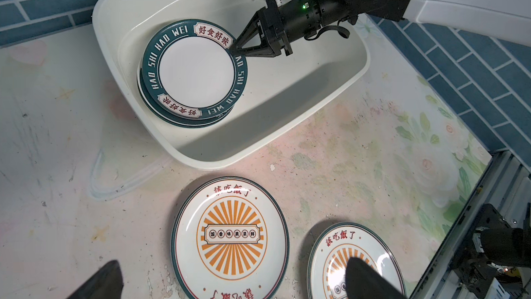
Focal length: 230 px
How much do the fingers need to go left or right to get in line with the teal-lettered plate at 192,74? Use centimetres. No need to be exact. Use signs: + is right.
-7

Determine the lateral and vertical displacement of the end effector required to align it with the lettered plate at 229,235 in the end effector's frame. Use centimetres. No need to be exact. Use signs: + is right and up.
-1, -21

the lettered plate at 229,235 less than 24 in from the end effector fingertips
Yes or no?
yes

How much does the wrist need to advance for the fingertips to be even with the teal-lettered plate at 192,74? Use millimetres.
344

